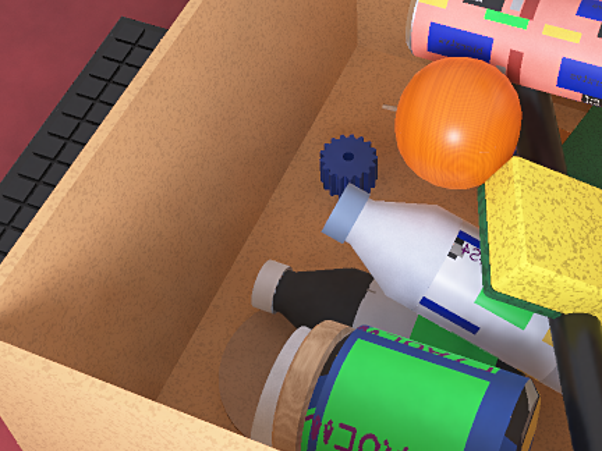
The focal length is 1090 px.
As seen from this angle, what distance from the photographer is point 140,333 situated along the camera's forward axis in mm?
600

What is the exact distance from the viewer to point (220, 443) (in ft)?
1.330

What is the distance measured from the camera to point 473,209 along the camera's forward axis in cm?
72.0

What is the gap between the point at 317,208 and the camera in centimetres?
72.8

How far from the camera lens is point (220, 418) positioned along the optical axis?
0.647m

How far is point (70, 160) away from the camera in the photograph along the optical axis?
2.440ft
